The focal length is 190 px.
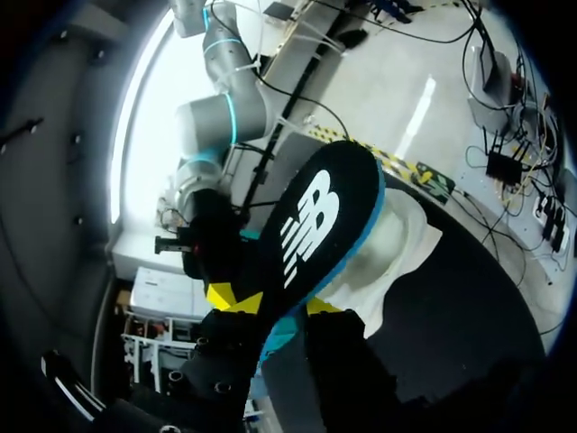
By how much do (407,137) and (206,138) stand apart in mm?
1282

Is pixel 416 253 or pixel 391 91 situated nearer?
pixel 416 253

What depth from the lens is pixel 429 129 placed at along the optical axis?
85.0cm

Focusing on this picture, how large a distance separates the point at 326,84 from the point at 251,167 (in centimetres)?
179.9

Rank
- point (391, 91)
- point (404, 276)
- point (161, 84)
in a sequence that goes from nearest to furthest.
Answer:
point (404, 276)
point (391, 91)
point (161, 84)

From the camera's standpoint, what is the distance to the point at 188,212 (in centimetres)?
21.9

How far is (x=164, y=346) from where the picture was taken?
6.696 ft

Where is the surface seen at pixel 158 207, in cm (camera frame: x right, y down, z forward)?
(-234.0, -26.4, 291.1)

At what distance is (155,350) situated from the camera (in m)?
1.782

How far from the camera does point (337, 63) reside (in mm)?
1863

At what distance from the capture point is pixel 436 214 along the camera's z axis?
0.217m

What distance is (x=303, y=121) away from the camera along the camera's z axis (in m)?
2.362

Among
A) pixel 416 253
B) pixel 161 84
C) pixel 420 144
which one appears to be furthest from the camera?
pixel 161 84

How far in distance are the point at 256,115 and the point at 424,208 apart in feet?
1.017

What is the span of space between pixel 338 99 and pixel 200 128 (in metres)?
2.072

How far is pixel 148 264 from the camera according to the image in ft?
9.180

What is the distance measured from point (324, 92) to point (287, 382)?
8.990ft

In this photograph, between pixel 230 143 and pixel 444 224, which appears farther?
pixel 230 143

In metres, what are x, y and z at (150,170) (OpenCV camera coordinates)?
(-2.269, -0.857, 2.500)

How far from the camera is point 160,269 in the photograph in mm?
2942

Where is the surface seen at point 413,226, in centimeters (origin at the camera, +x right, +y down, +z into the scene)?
(14.6, 0.6, 18.5)

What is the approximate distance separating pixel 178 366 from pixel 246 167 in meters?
3.533
